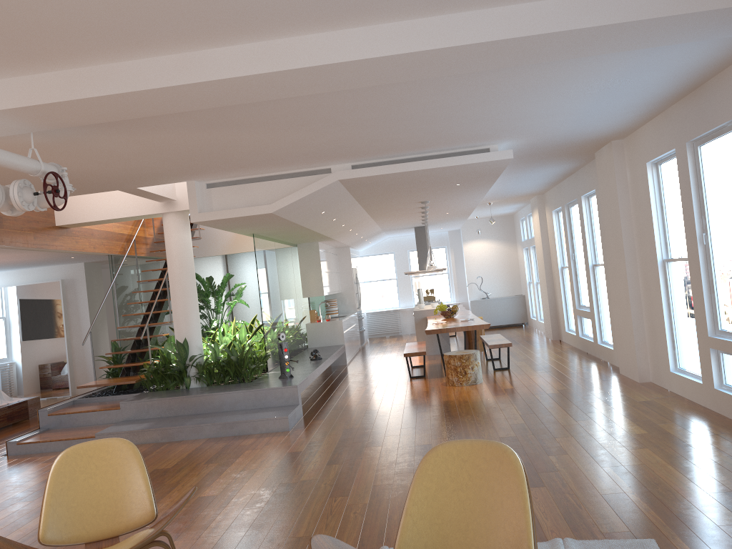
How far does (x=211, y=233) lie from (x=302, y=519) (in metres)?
8.99

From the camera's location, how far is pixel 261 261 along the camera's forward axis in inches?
350

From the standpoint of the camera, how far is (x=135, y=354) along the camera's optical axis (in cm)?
889

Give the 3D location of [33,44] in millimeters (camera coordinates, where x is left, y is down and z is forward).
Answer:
(1669, -1153, 3179)

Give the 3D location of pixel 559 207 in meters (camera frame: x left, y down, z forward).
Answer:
(-3.23, -1.12, 10.58)

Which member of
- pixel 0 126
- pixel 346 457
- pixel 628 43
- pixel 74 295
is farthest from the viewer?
pixel 74 295

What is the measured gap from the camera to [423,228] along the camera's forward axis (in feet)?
45.1

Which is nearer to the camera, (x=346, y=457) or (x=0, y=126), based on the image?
(x=0, y=126)

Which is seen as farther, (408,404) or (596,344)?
(596,344)

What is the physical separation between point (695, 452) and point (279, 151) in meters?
4.13

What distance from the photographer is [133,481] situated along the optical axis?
11.0 ft

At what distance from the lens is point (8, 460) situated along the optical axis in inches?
259

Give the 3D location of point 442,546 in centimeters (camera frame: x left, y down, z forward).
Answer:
(-29, 105, 245)

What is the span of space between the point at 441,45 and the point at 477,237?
12594mm

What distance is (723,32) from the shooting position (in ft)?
11.8

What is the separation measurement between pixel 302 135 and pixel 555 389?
13.5 ft

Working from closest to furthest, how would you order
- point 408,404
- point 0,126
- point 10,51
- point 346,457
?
point 10,51 < point 0,126 < point 346,457 < point 408,404

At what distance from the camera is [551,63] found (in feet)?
13.4

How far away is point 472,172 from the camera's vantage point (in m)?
7.07

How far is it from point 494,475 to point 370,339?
13.7 m

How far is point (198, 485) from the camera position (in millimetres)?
4939

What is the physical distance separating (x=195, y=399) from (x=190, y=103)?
428cm

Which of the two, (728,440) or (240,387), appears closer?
(728,440)
